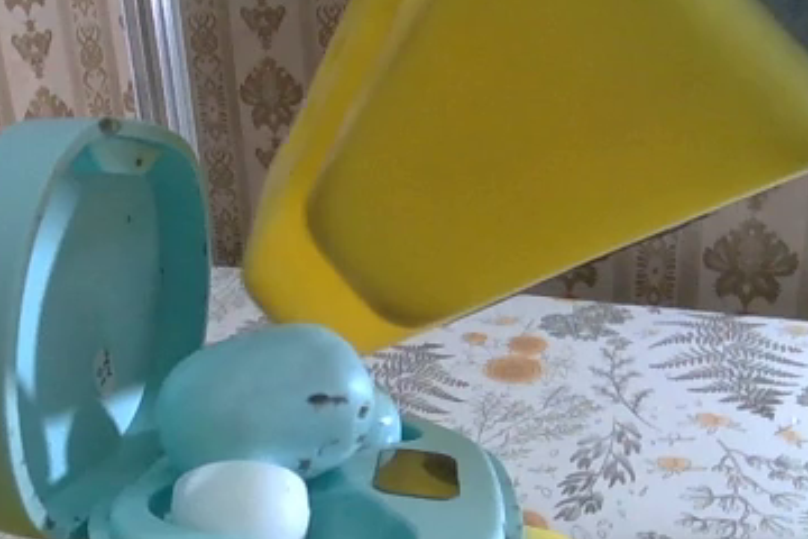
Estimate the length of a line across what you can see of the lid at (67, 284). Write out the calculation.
Real size ≈ 3.6 cm
Endpoints: (45, 534), (82, 120)
Apparent size = √((82 − 45)² + (534 − 120)²) = 416 px
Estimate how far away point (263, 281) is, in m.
0.095
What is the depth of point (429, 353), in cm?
64.5
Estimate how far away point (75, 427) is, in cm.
8.8
